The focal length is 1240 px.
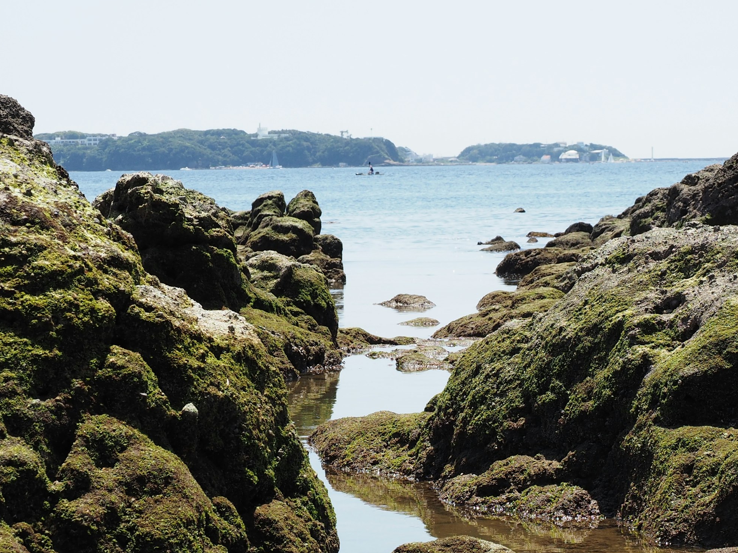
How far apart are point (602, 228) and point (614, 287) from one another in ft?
137

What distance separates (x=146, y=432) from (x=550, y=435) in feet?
29.6

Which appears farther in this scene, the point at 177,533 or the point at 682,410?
the point at 682,410

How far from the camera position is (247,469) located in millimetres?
11727

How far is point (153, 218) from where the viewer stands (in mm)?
27306

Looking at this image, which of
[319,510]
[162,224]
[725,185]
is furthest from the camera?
[725,185]

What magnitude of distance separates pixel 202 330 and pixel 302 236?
43246 millimetres

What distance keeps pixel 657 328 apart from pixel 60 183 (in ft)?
30.7

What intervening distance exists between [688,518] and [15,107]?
2236 centimetres

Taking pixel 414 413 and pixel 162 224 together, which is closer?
pixel 414 413

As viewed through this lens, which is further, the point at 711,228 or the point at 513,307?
the point at 513,307

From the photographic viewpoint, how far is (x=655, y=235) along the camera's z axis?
21.6m

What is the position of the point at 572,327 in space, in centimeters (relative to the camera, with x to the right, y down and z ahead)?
(324, 82, 1961)

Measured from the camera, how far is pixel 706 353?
657 inches

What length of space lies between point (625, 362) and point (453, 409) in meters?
3.54

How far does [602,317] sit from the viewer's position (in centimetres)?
1934

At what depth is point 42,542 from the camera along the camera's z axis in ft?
32.2

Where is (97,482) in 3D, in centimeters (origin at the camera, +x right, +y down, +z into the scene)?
(-223, 170, 1036)

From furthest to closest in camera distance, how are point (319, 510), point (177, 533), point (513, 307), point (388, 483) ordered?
1. point (513, 307)
2. point (388, 483)
3. point (319, 510)
4. point (177, 533)

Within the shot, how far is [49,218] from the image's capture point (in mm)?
11589

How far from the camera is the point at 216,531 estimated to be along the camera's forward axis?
10.8 m

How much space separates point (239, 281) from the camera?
1225 inches

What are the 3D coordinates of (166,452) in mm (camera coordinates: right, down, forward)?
(-1763, 1540, 10947)
